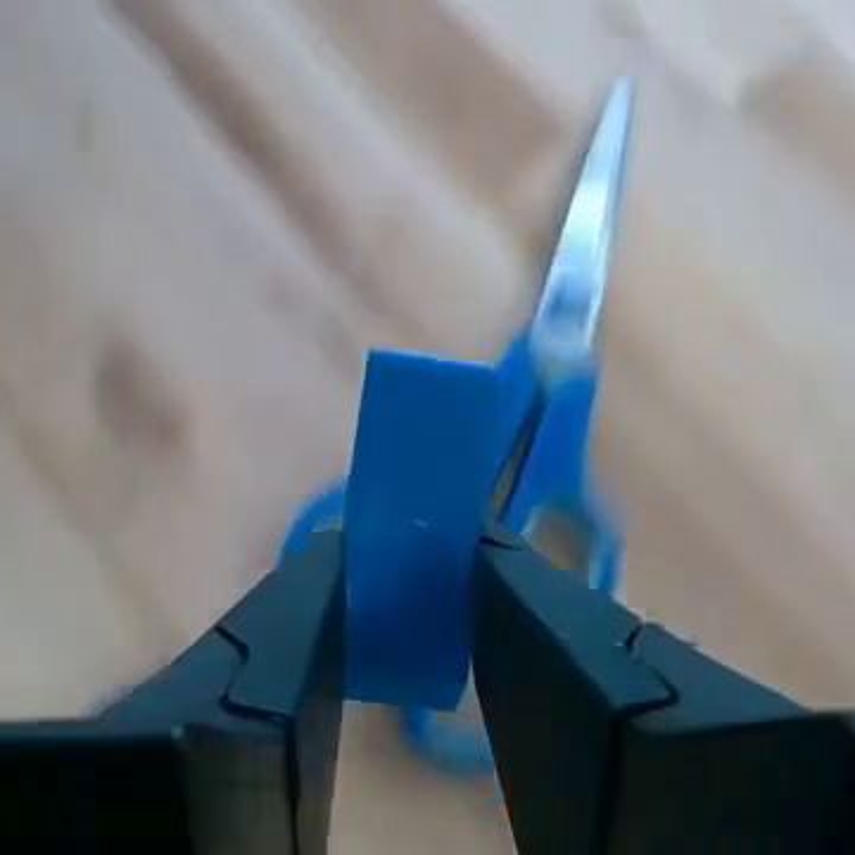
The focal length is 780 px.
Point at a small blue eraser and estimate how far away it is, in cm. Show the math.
Location: (426, 464)
Edge pixels: (387, 702), (441, 359)
Size in the image = √((441 - 387)² + (702 - 359)²) = 347 px
Real size ≈ 4.4 cm
Depth = focal length · real size / size in the image = 780 · 4.4 / 347 = 9.9 cm
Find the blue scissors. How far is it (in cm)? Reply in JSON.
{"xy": [547, 499], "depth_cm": 18.6}
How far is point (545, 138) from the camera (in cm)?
22.5
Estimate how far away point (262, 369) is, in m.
0.203
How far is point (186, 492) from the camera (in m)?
0.193
